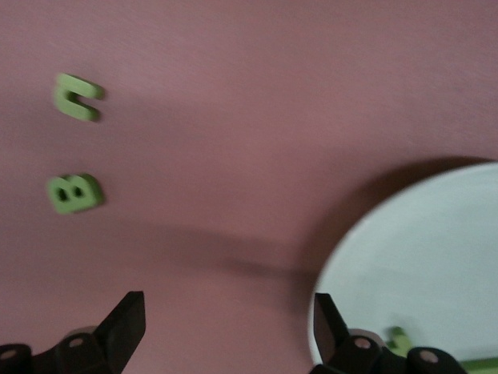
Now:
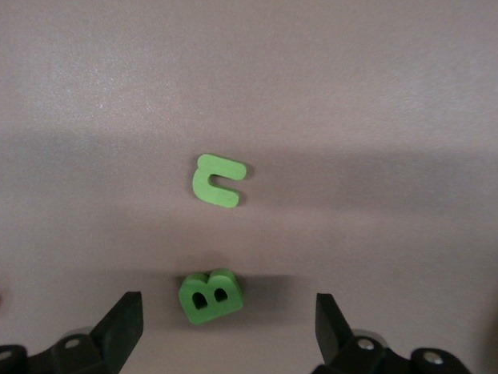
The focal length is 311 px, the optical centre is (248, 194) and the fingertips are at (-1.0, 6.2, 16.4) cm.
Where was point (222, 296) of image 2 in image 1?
[80, 193]
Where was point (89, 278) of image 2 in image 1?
out of view
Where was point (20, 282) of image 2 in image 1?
out of view
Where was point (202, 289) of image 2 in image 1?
[63, 185]
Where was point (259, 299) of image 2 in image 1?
[113, 202]
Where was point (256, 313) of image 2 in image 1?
[112, 213]
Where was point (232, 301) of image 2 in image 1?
[88, 199]
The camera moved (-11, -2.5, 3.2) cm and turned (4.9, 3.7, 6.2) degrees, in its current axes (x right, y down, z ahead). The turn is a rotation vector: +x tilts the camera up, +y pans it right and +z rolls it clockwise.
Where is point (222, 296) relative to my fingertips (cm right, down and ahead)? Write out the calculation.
In image 1: (80, 193)
Lens distortion: small
Without the rotation = (80, 193) rotated by (-4.9, -3.7, -6.2) degrees = (54, 240)
Shift in x = 54 − 222 = -168 px
Pixels from centre = 54 − 248 = -194 px
Depth = (focal length × move right − pixels from centre × move ahead) / shift = (311 × (-11) − (-194) × 3.2) / (-168) = (-3421 − (-620.8)) / (-168) = -2800.2 / (-168) = 16.7 cm
Right of the camera = (x − centre x) × depth / focal length = (222 − 248) × 16.7 / 311 = -1.4 cm
Down from the camera = (y − centre y) × depth / focal length = (296 − 194) × 16.7 / 311 = 5.5 cm
From the fingertips = (right, down, depth) − fingertips = (-1.4, 5.5, 16.7) − (-1.0, 6.2, 16.4) = (-0.4, -0.7, 0.3) cm
Between the fingers? yes
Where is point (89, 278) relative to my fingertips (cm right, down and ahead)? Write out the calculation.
In image 1: out of view, so can't triangulate
Depth ≈ 17.2 cm
Right of the camera = (x − centre x) × depth / focal length = (89 − 248) × 17.2 / 311 = -8.8 cm
Down from the camera = (y − centre y) × depth / focal length = (278 − 194) × 17.2 / 311 = 4.6 cm
From the fingertips = (right, down, depth) − fingertips = (-8.8, 4.6, 17.2) − (-1.0, 6.2, 16.4) = (-7.8, -1.6, 0.8) cm
Between the fingers? no
